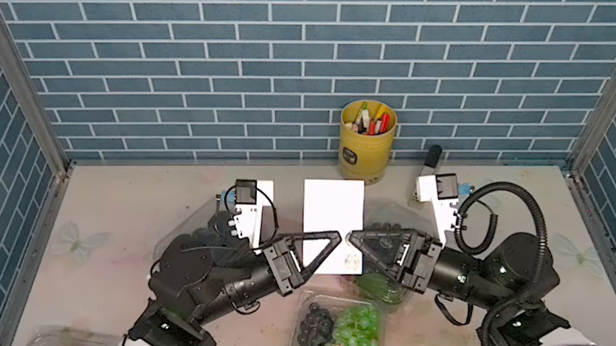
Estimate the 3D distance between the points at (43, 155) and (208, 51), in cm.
46.4
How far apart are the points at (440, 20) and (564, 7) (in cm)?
22.1
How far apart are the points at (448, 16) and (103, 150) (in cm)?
80.2
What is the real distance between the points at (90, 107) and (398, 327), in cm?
77.7
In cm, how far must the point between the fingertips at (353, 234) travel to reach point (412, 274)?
9.4
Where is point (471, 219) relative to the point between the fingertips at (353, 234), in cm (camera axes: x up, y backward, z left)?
1.9, 0.7, -14.7
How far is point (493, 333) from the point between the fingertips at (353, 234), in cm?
20.1
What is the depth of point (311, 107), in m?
1.160
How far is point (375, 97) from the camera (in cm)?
113.8
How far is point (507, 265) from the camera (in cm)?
58.1
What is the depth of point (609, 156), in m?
1.166
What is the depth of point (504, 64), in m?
1.079
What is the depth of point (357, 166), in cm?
114.7
